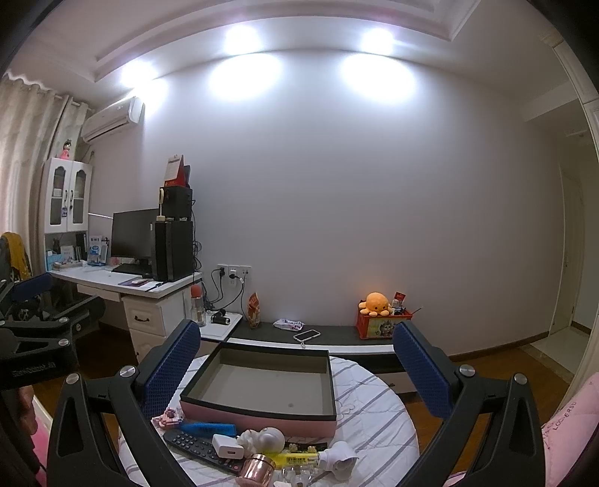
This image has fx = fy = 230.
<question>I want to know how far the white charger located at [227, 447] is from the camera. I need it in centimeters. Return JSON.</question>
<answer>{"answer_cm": 24}</answer>
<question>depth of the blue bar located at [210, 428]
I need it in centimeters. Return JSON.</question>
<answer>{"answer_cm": 29}</answer>
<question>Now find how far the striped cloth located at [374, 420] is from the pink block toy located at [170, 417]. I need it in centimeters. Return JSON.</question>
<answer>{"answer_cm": 38}</answer>
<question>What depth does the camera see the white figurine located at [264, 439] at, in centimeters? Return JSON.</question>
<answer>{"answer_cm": 27}</answer>
